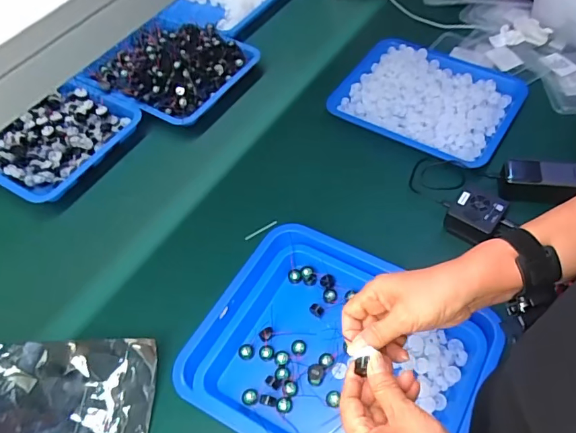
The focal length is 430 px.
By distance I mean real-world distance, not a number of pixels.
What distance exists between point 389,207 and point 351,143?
0.151 m

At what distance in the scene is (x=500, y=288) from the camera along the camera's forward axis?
1.142 ft

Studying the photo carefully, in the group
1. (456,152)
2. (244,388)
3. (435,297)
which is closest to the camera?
(435,297)

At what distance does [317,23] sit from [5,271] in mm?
813

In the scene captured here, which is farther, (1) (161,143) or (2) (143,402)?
(1) (161,143)

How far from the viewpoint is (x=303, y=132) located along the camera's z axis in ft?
2.725

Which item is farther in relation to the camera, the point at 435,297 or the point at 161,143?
the point at 161,143

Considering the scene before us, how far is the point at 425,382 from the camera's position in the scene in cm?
53.5

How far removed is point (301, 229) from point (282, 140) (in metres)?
0.212

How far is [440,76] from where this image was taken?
2.777 ft

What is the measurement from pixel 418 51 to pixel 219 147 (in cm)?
45.5

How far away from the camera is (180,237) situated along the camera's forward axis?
31.36 inches

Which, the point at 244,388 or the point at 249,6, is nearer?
the point at 244,388

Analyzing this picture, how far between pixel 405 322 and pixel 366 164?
0.489 meters

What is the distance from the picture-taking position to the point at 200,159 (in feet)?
3.034

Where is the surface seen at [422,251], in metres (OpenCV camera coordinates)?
(0.233, 0.060, 0.709)

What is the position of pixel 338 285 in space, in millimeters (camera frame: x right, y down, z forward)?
(81, 105, 644)

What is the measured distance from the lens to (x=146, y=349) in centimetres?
61.5

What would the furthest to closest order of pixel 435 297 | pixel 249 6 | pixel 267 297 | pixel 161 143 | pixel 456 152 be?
pixel 249 6, pixel 161 143, pixel 456 152, pixel 267 297, pixel 435 297

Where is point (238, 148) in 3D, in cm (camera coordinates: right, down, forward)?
(-9.6, -14.1, 95.6)

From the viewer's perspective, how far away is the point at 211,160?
3.061ft

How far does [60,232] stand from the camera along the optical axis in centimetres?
83.1

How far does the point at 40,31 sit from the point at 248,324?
1.352 feet
